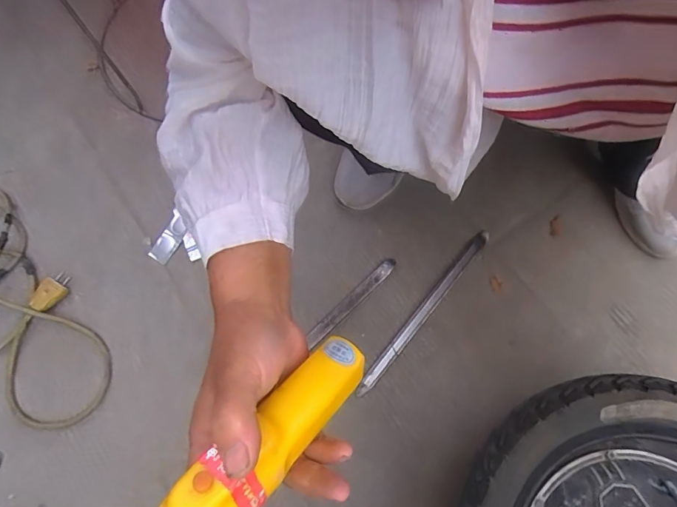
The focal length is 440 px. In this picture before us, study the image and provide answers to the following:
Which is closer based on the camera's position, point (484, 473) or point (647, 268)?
point (484, 473)

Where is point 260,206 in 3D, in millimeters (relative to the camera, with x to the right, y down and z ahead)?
(-57, -34, 329)

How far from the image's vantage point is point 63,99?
31.83 inches

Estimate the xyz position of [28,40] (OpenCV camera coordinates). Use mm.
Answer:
(-552, -381, 832)

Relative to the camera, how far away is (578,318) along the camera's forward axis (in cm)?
60.5

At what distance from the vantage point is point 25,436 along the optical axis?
1.990 ft

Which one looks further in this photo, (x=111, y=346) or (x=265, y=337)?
(x=111, y=346)

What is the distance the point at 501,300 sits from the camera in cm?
61.6

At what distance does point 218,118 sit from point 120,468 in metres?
0.490

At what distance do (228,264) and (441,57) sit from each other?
18.6 centimetres

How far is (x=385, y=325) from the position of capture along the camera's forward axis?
2.033 feet

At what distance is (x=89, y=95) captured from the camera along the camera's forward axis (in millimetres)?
798

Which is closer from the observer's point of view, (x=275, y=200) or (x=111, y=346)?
(x=275, y=200)

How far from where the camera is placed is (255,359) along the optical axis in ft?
0.840

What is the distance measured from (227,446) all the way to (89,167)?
68.5cm

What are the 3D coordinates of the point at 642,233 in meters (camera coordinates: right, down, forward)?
(0.427, -0.028, 0.600)

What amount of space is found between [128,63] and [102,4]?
0.096 meters

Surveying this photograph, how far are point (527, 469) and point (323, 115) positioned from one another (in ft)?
1.158

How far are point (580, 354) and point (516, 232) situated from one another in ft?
0.629

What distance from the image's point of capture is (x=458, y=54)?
0.237m

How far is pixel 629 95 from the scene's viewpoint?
0.848 feet

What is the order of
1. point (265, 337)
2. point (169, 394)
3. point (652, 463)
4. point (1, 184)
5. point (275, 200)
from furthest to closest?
point (1, 184) > point (169, 394) > point (652, 463) > point (275, 200) > point (265, 337)

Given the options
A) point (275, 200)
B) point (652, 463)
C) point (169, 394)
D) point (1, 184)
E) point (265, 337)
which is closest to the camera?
point (265, 337)
